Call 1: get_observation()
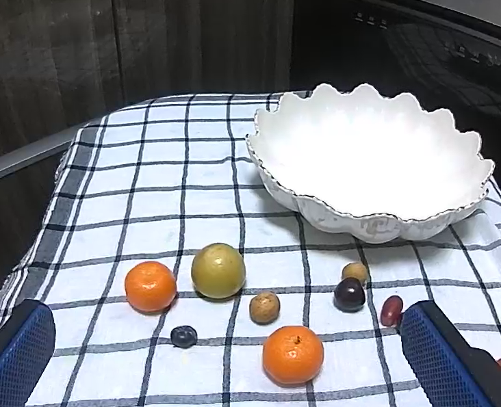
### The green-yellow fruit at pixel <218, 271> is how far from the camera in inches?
about 13.8 in

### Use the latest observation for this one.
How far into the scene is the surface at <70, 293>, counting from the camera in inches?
about 14.1 in

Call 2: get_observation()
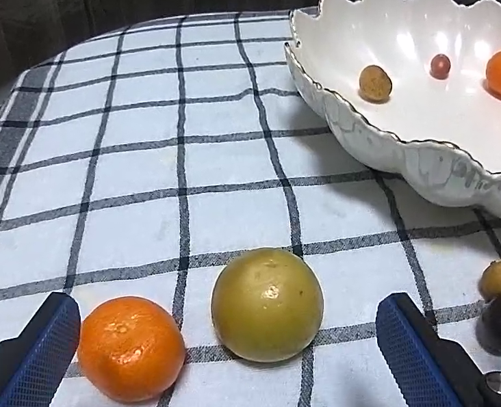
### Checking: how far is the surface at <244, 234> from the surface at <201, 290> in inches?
about 1.7 in

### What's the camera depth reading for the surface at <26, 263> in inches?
about 8.3 in

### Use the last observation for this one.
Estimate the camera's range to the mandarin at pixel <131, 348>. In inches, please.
about 5.8 in

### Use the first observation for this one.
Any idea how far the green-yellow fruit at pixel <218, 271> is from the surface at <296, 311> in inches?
about 3.1 in

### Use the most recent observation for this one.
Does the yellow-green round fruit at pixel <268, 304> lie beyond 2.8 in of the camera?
yes

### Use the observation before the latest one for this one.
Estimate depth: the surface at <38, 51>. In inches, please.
about 22.6 in

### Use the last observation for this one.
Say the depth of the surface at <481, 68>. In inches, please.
about 13.4 in

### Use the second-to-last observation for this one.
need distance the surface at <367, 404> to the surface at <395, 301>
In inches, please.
about 3.9 in

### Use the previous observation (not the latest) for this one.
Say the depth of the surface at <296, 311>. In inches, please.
about 14.1 in

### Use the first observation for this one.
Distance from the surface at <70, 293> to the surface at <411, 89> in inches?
about 26.6 in

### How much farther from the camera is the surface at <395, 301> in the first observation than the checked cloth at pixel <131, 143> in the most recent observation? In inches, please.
2.4 in

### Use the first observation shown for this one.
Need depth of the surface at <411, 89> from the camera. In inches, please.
about 29.0 in

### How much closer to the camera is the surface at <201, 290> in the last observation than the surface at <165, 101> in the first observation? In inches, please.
17.9 in

